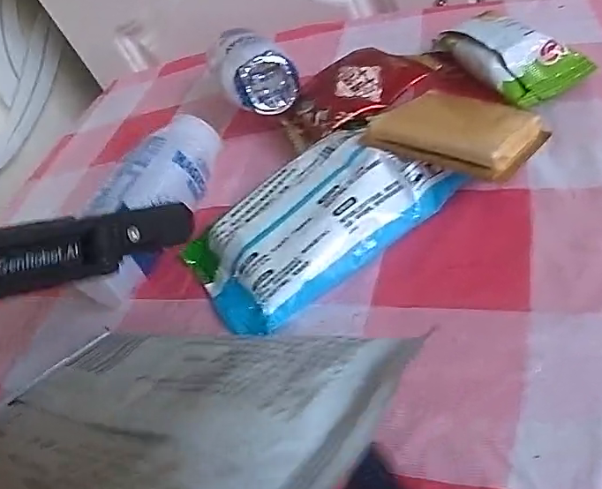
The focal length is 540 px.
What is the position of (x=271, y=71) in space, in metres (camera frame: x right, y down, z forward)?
(-0.011, -0.085, 0.258)

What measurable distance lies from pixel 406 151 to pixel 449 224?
3.1 centimetres

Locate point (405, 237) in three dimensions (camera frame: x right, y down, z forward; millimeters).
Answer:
(40, -3, 202)

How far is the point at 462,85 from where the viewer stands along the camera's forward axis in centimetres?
23.8

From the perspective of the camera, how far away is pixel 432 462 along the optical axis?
0.458 feet

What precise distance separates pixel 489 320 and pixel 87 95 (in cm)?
60.2

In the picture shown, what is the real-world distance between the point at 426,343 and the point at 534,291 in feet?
0.133

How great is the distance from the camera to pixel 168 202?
232 mm

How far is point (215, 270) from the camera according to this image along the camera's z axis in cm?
22.0

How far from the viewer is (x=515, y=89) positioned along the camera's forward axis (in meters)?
0.220

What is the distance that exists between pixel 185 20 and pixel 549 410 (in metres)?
0.428

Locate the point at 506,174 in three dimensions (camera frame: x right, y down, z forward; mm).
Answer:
(75, -26, 185)

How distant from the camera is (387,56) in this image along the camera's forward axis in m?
0.263

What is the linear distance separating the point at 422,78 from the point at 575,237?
11.0 cm

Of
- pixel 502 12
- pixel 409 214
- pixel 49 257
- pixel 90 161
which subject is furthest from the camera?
pixel 90 161

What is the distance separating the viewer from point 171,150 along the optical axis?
239 mm

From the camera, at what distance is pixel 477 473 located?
5.21 inches

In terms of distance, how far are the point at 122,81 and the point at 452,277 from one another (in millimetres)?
382

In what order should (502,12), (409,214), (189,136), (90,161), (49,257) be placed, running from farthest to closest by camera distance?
(90,161)
(502,12)
(189,136)
(409,214)
(49,257)

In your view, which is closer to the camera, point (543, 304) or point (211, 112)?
point (543, 304)

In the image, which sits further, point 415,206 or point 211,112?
point 211,112

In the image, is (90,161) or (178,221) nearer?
(178,221)

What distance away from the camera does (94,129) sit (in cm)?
40.2
